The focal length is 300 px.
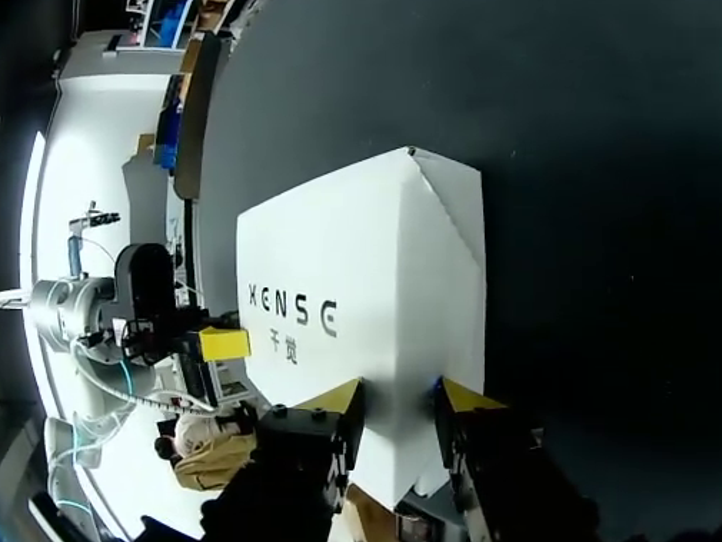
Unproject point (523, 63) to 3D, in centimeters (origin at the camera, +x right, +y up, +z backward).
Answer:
(6.5, 9.0, -9.2)

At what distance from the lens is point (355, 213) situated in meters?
0.11

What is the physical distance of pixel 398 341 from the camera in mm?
97

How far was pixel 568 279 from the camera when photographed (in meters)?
0.09

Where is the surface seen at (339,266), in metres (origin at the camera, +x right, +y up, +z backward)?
(-0.009, 0.002, -0.120)

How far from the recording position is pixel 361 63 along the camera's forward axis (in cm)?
17.4

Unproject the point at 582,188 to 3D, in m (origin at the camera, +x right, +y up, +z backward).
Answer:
(0.077, 0.031, -0.083)

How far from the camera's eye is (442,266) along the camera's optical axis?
0.10 meters

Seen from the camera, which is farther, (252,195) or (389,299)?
(252,195)

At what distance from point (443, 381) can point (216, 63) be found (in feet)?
8.14

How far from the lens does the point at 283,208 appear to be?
166 millimetres

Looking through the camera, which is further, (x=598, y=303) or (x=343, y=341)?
(x=343, y=341)

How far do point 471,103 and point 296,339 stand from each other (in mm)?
145

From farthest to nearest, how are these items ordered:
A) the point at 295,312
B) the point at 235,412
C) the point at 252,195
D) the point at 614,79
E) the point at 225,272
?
the point at 235,412 > the point at 225,272 > the point at 252,195 > the point at 295,312 > the point at 614,79

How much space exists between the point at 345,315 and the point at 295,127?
0.20 m

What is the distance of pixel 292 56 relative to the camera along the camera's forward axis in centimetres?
26.2

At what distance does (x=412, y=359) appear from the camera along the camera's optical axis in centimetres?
9.9

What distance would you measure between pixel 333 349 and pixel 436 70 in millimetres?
145

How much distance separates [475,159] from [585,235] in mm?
57

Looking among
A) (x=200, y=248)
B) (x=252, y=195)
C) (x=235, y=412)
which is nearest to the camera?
(x=252, y=195)

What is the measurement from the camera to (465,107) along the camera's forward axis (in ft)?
0.39

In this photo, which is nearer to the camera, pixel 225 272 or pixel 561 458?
pixel 561 458

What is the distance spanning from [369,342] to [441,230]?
0.154 ft
